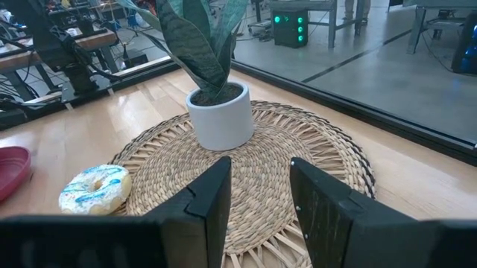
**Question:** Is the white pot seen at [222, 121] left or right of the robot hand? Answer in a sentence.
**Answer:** Aligning the TCP with the white pot seen at [222, 121] requires a shift to the left.

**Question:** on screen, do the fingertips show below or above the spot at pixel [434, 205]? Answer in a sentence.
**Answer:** In the camera image, the fingertips are above the spot at pixel [434, 205].

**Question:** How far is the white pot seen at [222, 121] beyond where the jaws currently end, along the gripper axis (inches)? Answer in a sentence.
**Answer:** The axial distance from the jaws to the white pot seen at [222, 121] is 9 in.

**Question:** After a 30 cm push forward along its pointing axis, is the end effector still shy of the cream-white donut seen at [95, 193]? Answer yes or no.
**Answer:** no

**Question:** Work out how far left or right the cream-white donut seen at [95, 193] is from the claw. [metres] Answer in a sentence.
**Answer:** The sideways correction needed to align the end effector with the cream-white donut seen at [95, 193] is 0.18 m left.

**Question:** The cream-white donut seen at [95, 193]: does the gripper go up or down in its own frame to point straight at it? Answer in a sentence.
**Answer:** To aim directly at the cream-white donut seen at [95, 193], the end effector must shift, in its own frame, down.

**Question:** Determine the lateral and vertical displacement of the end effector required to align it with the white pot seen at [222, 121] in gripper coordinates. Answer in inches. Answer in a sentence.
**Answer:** The in-plane displacement from the gripper axis to the white pot seen at [222, 121] amounts to 1 in left and 2 in down.

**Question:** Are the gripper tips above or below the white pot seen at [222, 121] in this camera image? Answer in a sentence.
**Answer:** In the camera image, the gripper tips are below the white pot seen at [222, 121].

